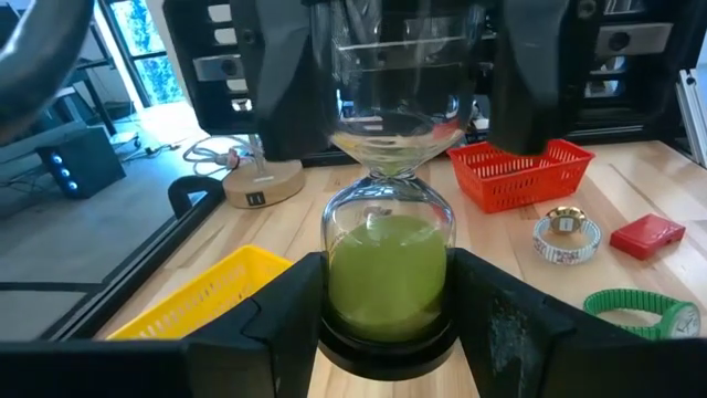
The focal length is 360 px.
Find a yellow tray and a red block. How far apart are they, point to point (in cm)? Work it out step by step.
Yellow tray: pixel (251, 266), depth ≈ 38.2 cm
Red block: pixel (652, 232), depth ≈ 36.0 cm
Offset across the image ≈ 41.5 cm
Depth offset = 38.2 - 36.0 = 2.2 cm
Straight-line distance = √(offset across the image² + depth offset²) = √(41.5² + 2.2²) = 41.6 cm
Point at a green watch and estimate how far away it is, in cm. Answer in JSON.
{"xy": [678, 324], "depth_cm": 25.0}
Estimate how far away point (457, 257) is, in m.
0.100
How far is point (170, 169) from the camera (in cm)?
341.6
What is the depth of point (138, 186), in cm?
317.0
